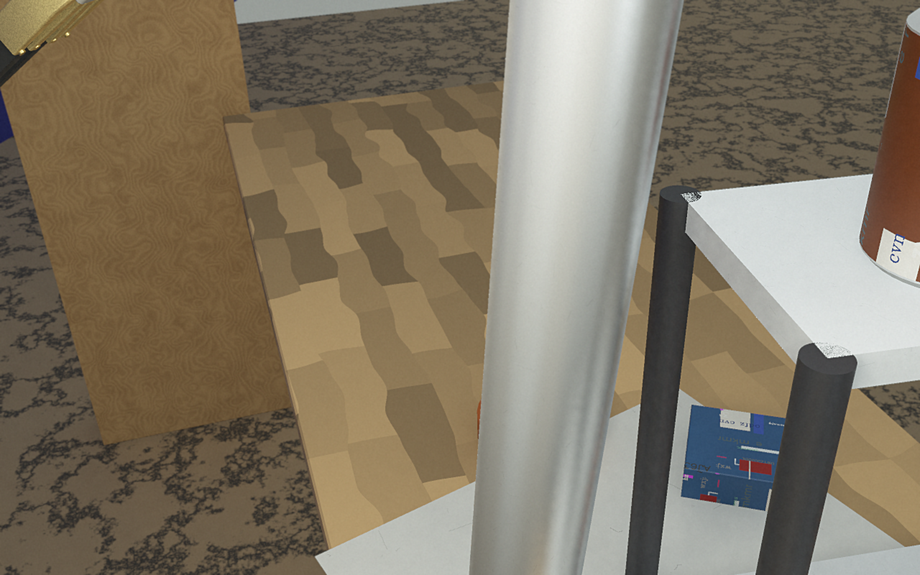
[INFO] distance from the spot at 872,120 to the box at 731,456 (inches): 113.9
[INFO] point-to-point distance the spot at 855,330–the spot at 504,435 (inches): 6.2
[INFO] farthest of the spot at 504,435 and the box at 731,456: box at 731,456
[INFO] depth to the spot at 855,330 (inches): 14.9
[INFO] camera range to the spot at 872,120 (inches): 128.4
[INFO] camera depth of the spot at 741,375 (inches): 34.9
[INFO] the spot at 39,545 distance to camera (inches): 64.6
[INFO] foreground pick, the spot at 762,421 vs the spot at 834,568: spot at 834,568
